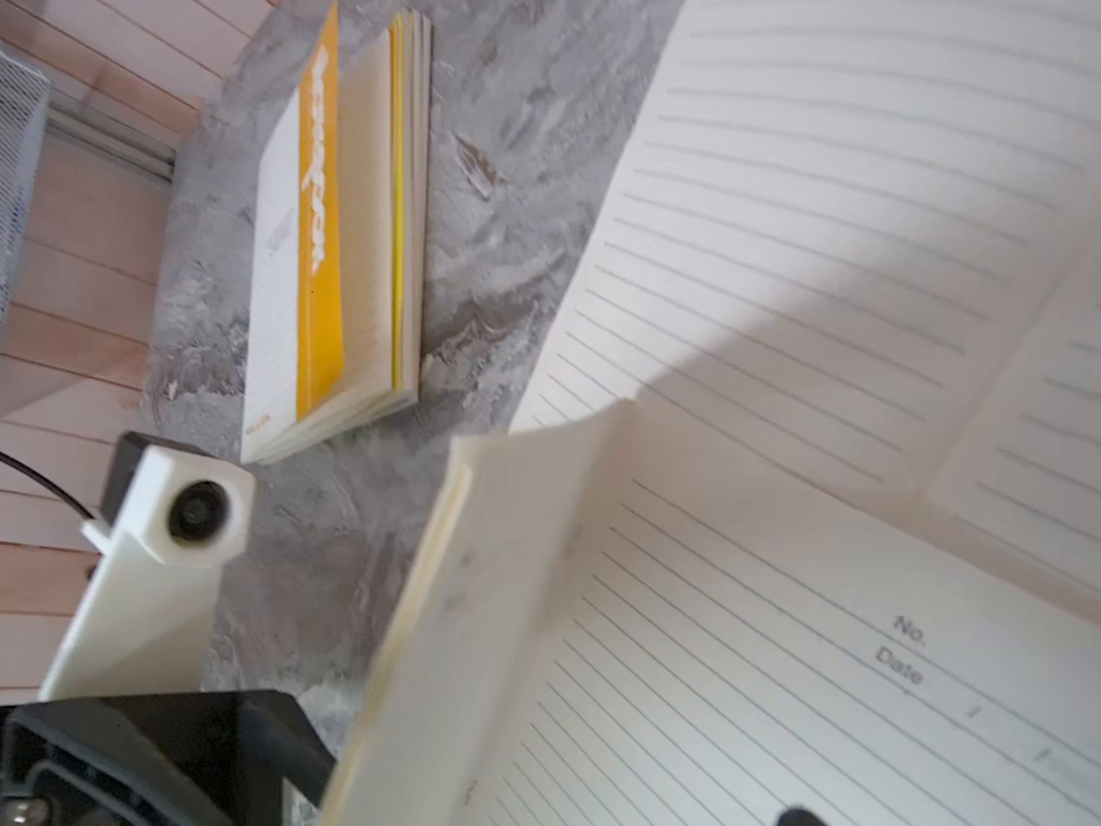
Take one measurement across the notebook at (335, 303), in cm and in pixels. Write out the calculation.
Actual size ≈ 21.5 cm
Endpoints: (328, 436), (350, 61)
Size in pixels = √((350 - 328)² + (436 - 61)²) = 376 px
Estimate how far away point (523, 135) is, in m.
0.304
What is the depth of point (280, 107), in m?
0.541
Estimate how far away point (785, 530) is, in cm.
18.8
